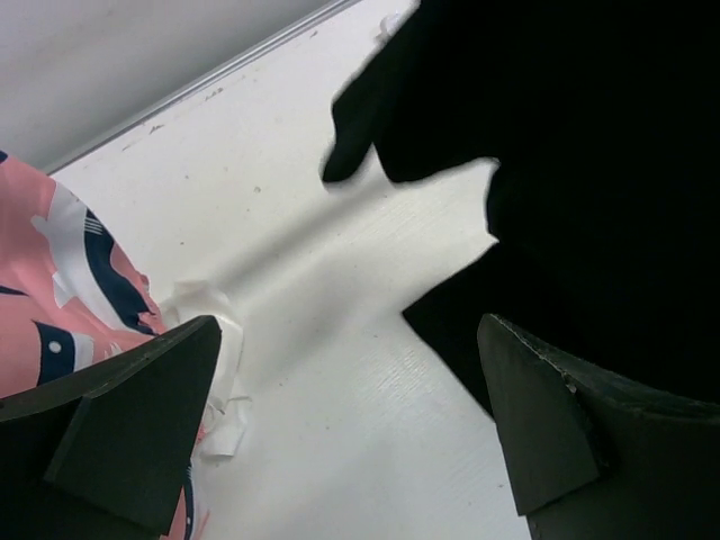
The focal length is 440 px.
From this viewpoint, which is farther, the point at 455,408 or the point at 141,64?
the point at 141,64

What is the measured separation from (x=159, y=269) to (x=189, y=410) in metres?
0.37

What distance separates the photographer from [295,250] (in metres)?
0.46

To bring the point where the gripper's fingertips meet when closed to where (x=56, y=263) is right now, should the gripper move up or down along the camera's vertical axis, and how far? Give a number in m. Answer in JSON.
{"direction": "up", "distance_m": 0.023}

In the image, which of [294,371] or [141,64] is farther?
[141,64]

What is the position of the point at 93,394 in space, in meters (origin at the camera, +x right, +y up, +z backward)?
(-0.051, -0.022, -0.082)

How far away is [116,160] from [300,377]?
330 mm

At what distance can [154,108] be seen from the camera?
0.53 meters

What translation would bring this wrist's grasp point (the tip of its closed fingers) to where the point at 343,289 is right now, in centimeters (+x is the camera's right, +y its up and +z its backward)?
(-1.4, 0.3, -29.5)

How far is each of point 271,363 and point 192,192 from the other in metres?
0.21

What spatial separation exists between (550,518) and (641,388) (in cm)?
3.5

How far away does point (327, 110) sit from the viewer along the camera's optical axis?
1.713 ft

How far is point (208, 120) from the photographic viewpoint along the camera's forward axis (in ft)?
1.70

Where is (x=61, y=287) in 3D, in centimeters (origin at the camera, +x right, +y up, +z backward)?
(-15.7, -0.6, -22.6)

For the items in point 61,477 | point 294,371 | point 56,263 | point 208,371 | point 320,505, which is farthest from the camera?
point 294,371

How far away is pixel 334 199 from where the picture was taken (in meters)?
0.48

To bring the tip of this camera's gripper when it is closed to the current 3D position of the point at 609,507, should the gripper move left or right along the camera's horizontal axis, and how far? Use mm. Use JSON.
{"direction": "right", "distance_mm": 47}

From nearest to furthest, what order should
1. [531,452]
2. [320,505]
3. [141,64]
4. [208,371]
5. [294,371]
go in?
[531,452], [208,371], [320,505], [294,371], [141,64]

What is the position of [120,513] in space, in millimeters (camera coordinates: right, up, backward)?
(-50, -49, -90)

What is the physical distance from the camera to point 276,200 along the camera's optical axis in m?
0.48

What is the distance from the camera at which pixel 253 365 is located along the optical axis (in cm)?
41.8

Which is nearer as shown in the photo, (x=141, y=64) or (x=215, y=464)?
(x=215, y=464)

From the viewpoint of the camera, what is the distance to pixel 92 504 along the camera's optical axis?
0.08 m

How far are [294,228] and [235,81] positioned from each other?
219 millimetres

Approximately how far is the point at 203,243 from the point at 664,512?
0.46 m

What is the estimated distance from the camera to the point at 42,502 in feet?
0.23

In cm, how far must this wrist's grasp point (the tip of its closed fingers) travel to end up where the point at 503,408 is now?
5.6
